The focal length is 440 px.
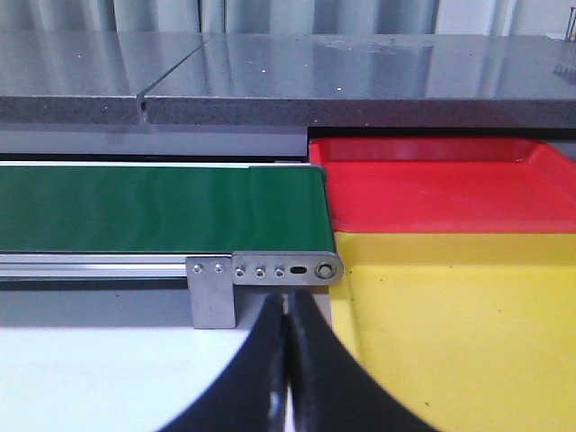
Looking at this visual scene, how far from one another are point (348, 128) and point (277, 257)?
1.160ft

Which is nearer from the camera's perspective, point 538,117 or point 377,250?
point 377,250

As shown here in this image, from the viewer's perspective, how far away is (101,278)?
1.095ft

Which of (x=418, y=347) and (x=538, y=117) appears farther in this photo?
(x=538, y=117)

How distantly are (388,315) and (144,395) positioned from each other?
0.19 m

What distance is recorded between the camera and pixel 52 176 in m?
0.43

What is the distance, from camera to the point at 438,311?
0.36 m

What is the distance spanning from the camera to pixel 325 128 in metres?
0.63

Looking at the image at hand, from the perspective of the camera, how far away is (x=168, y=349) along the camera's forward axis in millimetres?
332

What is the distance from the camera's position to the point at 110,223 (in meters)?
0.36

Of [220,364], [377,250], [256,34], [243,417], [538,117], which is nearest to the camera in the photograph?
[243,417]

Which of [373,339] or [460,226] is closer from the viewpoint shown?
[373,339]

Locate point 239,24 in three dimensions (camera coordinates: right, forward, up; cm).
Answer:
(-11.8, 115.7, 46.9)

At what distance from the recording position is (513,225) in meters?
0.42

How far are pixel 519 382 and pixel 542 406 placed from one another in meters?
0.02

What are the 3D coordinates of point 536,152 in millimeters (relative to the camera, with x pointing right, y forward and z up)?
(343, 609, 72)

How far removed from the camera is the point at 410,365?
314mm

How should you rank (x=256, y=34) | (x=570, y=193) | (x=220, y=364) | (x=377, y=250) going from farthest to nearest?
(x=256, y=34), (x=570, y=193), (x=377, y=250), (x=220, y=364)

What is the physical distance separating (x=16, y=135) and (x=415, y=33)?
940mm

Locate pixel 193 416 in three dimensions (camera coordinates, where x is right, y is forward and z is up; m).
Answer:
(-0.013, 0.064, -0.030)

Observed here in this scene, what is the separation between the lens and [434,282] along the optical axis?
39.4cm

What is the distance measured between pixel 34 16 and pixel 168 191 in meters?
1.06

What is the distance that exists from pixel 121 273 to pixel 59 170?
0.590ft
